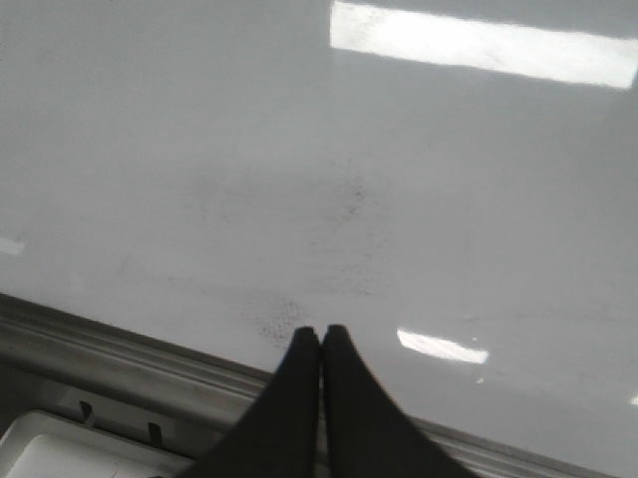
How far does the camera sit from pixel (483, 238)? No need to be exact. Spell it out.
Sixteen centimetres.
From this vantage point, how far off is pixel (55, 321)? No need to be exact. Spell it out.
Fifteen centimetres.
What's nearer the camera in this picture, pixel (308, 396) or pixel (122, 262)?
Pixel (308, 396).
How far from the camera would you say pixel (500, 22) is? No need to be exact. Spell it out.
Sixteen centimetres.
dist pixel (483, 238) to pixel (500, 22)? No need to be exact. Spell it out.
Seven centimetres.
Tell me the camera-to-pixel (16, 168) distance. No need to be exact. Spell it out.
Seventeen centimetres.
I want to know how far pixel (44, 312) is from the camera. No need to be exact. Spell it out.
Sixteen centimetres.
